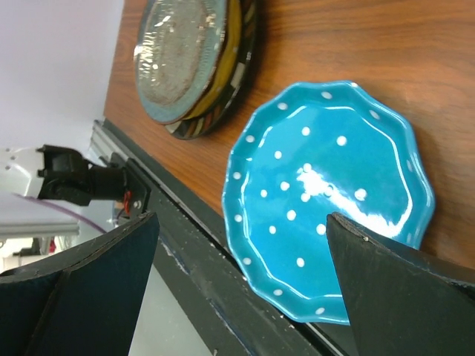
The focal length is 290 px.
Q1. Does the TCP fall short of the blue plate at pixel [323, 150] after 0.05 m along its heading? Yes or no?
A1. Yes.

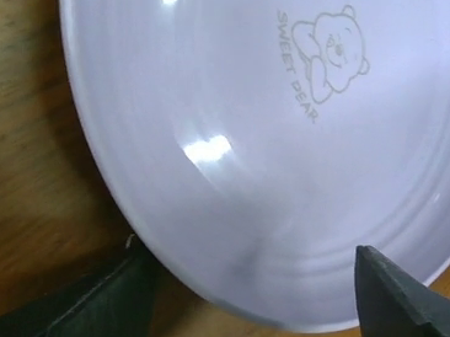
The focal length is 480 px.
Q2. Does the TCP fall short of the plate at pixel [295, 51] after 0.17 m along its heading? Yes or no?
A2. No.

